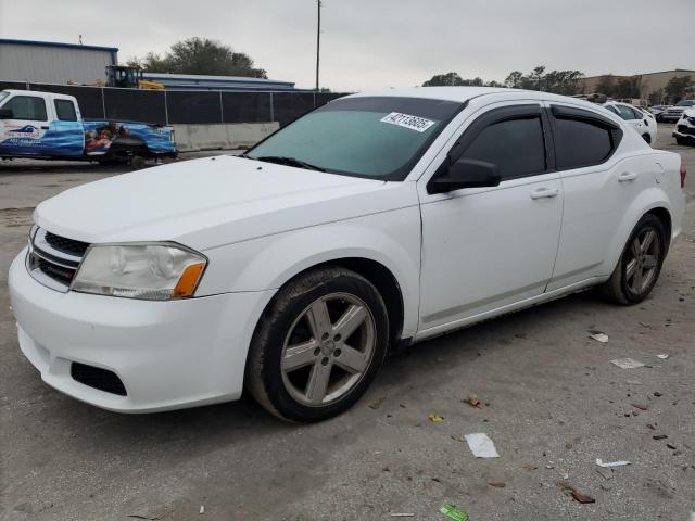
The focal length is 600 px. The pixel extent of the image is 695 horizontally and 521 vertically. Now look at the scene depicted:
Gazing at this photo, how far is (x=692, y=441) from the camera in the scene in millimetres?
2912

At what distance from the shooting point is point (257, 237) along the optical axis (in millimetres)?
2611

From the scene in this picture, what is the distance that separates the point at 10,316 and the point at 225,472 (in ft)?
8.65

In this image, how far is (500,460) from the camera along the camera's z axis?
8.98 ft

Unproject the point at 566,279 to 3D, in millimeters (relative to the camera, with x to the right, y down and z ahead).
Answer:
(1507, 131, 4129)

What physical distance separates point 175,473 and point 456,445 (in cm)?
129

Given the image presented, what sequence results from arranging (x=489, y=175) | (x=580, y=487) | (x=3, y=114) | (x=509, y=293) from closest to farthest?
(x=580, y=487), (x=489, y=175), (x=509, y=293), (x=3, y=114)

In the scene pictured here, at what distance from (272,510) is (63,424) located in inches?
49.0

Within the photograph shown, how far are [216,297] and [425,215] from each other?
1.22 m

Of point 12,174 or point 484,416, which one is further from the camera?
point 12,174

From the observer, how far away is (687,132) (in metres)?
21.8

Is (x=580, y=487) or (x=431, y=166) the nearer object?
(x=580, y=487)

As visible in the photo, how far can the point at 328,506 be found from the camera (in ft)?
7.88

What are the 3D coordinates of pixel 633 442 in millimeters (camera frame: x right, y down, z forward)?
(1383, 879, 2898)

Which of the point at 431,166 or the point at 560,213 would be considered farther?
the point at 560,213

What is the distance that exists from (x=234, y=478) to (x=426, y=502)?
818 mm

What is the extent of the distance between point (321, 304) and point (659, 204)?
10.5 feet

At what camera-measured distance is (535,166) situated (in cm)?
383

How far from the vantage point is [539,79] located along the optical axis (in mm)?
54344

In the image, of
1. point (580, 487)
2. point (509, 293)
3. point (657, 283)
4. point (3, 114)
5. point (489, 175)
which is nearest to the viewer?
point (580, 487)

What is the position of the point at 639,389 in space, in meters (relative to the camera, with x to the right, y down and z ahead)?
(1.68, 0.74, 3.46)

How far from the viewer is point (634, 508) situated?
2432mm

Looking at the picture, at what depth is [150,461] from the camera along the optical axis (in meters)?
2.67
